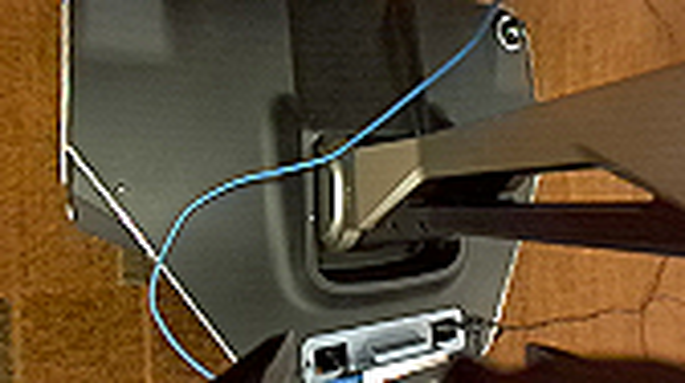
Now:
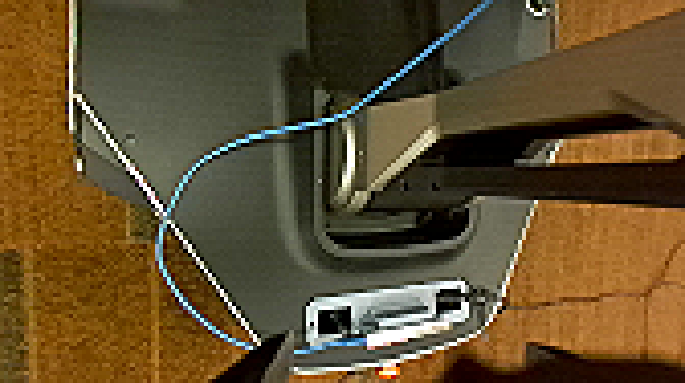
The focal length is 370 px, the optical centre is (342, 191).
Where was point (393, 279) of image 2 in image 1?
[388, 312]
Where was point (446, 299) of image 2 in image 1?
[442, 328]
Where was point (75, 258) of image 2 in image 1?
[65, 303]
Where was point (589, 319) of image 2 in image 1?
[587, 338]
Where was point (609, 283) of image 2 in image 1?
[604, 299]
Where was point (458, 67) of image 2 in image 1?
[441, 100]
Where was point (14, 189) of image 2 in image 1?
[1, 237]
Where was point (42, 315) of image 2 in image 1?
[30, 365]
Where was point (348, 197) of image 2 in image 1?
[340, 234]
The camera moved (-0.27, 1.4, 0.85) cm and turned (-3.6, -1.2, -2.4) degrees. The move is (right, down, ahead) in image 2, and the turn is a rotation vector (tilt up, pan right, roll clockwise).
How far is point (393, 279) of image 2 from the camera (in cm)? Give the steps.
Match in image 1: (388, 312)
Lens distortion: small
Without the rotation = (388, 312) rotated by (3.6, 1.2, 2.4) degrees = (390, 289)
Parallax in y = 289 - 279 = 10 px
Pixels from centre = 289 - 191 = 98 px
Depth = (focal length × move down - pixels from centre × move ahead) / parallax = (370 × 1.4 - 98 × 0.85) / 10 = (518 - 83.3) / 10 = 434.7 / 10 = 43.5 cm
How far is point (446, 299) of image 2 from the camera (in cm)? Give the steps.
Match in image 1: (442, 328)
Lens distortion: small
Without the rotation = (442, 328) rotated by (3.6, 1.2, 2.4) degrees = (443, 307)
Parallax in y = 307 - 299 = 8 px, too small to triangulate
Depth ≈ 46.5 cm
